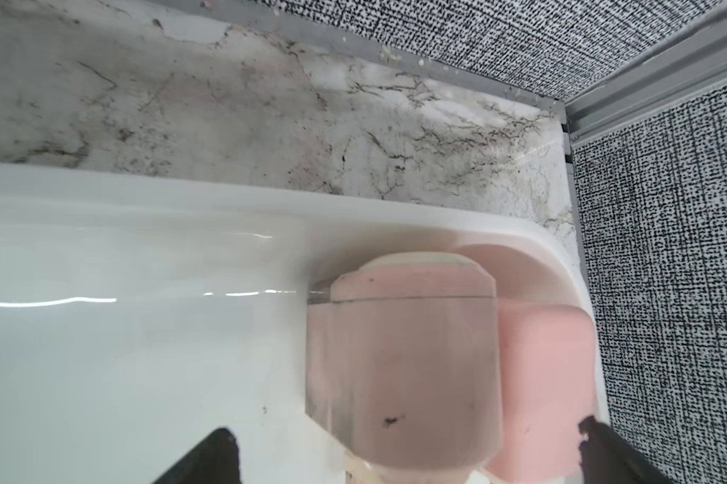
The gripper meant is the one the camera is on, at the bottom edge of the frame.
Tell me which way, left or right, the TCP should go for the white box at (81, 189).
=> left
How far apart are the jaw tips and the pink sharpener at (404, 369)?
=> 2 cm
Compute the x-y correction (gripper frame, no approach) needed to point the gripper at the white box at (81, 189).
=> left by 7 cm / up by 6 cm
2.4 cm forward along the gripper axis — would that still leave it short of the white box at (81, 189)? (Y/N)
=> N
